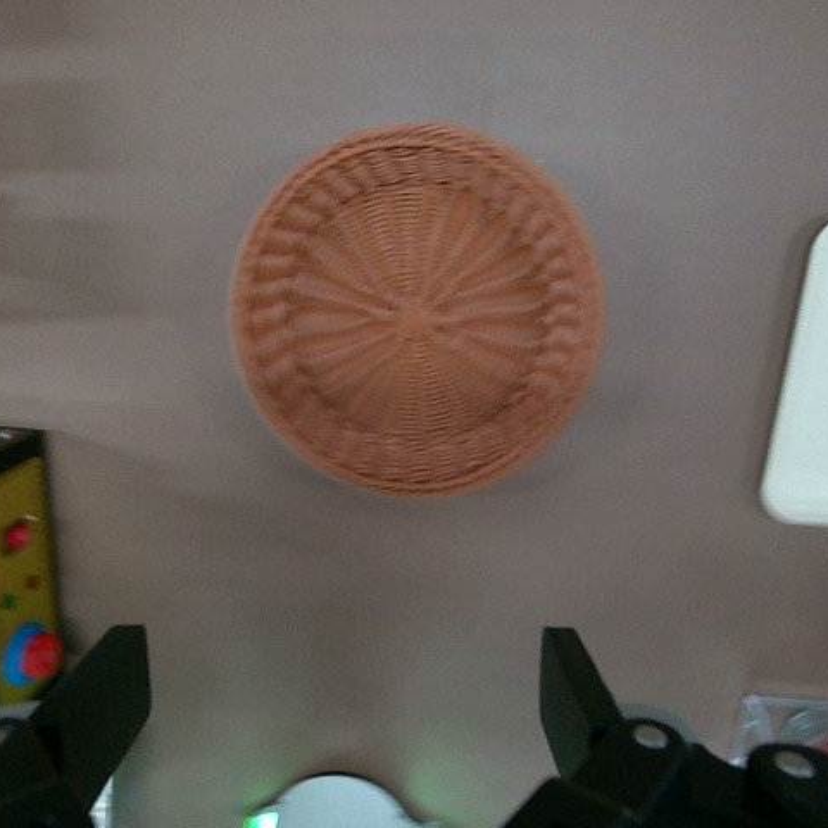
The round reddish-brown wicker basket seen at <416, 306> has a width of 291 millimeters.
